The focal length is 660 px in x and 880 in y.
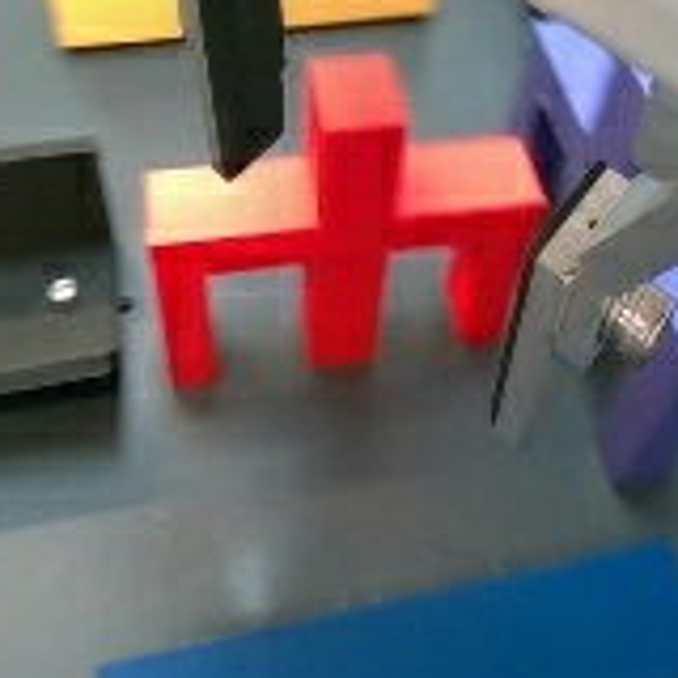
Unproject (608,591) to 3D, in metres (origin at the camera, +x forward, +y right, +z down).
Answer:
(0.223, 0.092, 0.065)

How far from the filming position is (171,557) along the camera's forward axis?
0.255m

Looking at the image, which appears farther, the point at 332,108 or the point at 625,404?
the point at 625,404

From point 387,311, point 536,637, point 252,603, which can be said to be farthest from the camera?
point 387,311

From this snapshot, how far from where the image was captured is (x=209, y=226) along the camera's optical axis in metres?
0.248

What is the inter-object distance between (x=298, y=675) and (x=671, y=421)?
16.3 cm

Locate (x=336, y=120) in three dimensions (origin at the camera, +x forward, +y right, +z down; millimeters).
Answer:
(229, -1, -55)

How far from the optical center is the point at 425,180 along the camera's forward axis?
0.882 ft

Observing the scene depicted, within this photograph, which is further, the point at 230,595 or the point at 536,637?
the point at 230,595

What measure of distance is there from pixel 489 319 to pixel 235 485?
0.130 metres

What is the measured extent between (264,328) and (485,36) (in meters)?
0.231

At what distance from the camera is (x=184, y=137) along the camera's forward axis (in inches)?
14.65

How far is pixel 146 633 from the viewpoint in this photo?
0.789 feet

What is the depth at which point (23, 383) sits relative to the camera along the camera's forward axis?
0.248 m

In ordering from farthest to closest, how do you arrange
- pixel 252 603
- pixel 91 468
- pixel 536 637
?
pixel 91 468 → pixel 252 603 → pixel 536 637

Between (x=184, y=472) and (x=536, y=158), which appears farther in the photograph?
(x=536, y=158)

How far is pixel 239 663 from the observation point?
20.2 centimetres

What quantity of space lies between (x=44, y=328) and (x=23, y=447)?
4.4cm

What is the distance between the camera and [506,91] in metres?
0.414

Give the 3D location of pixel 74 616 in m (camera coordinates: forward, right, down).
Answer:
(0.242, -0.099, 0.078)

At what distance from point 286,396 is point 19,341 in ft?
0.393

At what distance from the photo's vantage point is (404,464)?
0.284 metres

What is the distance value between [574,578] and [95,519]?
183 mm
